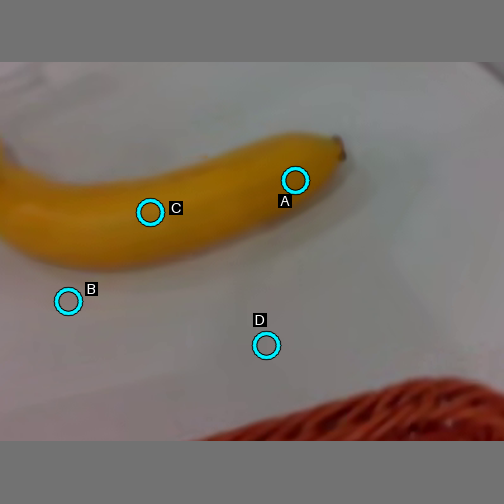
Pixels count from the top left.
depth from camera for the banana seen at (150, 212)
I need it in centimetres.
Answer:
I'd say 35.1 cm.
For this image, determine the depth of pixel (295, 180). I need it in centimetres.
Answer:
It's roughly 37.0 cm from the lens.
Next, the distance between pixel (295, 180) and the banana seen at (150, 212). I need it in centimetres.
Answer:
Just about 7.2 cm.
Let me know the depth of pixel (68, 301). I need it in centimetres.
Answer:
Its depth is about 36.9 cm.
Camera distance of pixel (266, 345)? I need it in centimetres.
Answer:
Maybe 35.1 cm.
